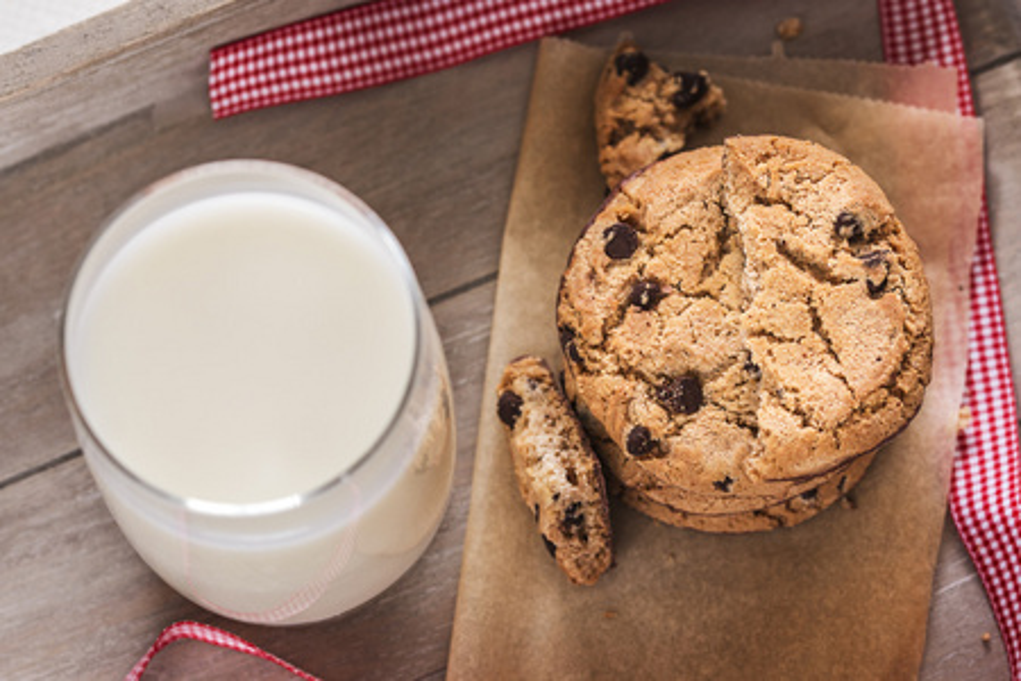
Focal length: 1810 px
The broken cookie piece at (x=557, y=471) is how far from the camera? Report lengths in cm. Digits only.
44.2
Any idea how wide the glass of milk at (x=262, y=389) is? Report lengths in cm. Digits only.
9.0
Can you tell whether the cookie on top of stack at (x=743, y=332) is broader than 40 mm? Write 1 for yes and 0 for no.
1
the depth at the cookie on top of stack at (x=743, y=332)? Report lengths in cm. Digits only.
42.1
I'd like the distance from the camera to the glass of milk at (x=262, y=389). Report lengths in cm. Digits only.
34.3
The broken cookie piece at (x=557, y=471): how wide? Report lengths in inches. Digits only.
0.8
